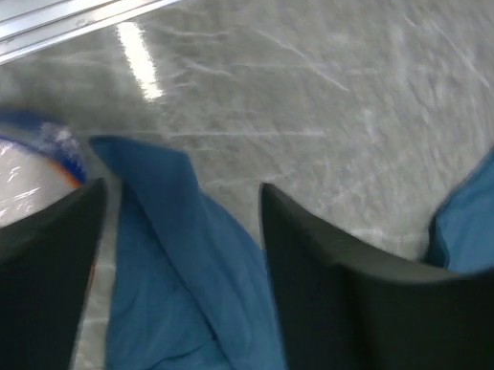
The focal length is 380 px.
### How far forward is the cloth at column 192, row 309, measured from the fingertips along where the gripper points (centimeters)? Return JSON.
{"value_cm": 0.5}

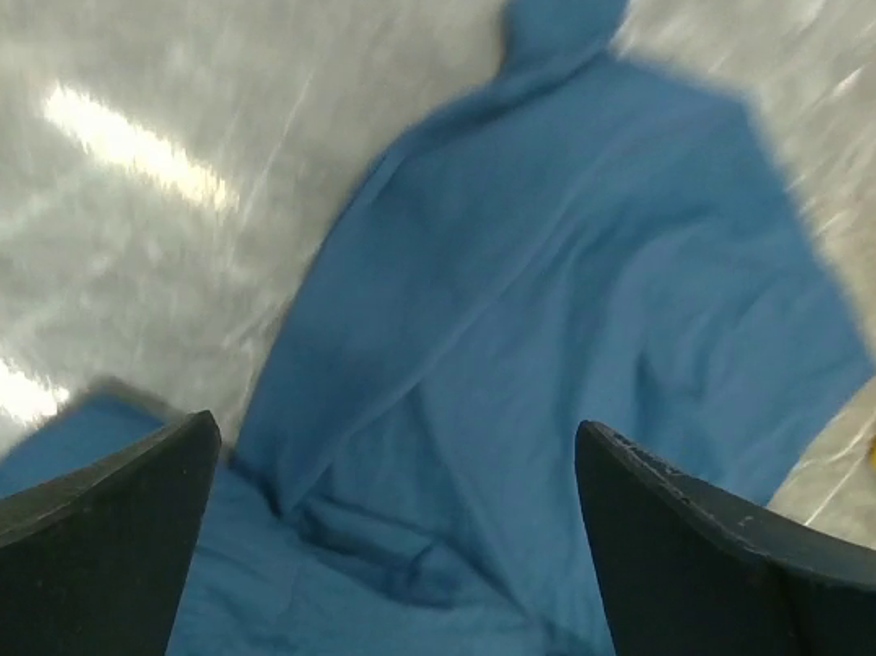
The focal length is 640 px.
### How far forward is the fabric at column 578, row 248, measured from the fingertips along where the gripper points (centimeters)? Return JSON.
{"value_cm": 21.3}

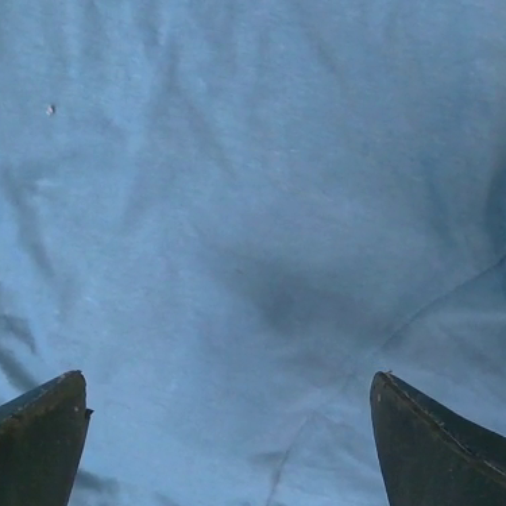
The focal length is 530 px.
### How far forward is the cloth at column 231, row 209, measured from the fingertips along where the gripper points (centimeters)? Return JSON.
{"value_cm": 7.1}

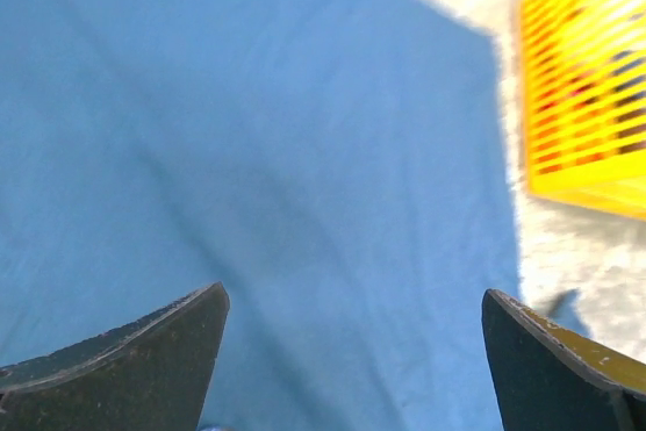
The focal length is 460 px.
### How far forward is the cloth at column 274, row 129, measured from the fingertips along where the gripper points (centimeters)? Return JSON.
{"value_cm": 22.6}

